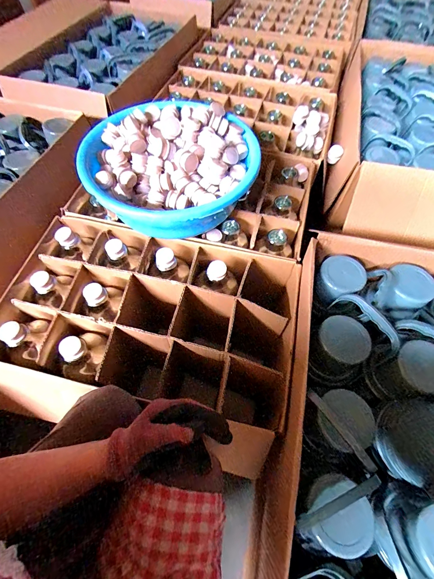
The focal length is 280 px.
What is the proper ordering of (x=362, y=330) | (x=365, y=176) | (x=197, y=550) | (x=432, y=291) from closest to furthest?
1. (x=197, y=550)
2. (x=362, y=330)
3. (x=432, y=291)
4. (x=365, y=176)

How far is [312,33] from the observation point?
1.188 metres

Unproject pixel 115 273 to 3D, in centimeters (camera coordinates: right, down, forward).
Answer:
(-22.6, -3.6, 61.1)

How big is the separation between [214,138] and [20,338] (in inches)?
22.13

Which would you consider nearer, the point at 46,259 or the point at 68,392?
the point at 68,392

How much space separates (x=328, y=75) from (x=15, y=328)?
4.156 ft

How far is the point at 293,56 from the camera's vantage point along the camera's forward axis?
1093 mm

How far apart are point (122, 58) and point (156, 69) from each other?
0.123 metres

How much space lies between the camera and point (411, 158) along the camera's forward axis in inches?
29.31

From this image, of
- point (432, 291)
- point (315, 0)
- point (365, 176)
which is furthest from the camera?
point (315, 0)

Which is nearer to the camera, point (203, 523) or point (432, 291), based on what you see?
point (203, 523)

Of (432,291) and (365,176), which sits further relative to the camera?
(365,176)

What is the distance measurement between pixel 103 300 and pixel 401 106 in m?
1.066

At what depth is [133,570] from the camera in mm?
297

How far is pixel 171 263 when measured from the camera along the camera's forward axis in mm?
612

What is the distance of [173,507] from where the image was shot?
1.029 ft

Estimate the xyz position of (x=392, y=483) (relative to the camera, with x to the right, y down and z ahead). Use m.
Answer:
(0.291, 0.321, 0.456)

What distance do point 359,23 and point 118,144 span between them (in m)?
1.314

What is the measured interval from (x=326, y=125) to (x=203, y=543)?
1.044 meters

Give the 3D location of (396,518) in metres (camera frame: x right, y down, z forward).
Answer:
(0.267, 0.340, 0.410)

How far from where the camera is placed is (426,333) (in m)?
0.478

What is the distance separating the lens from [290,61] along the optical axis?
107.7 centimetres

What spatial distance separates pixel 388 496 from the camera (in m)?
0.439
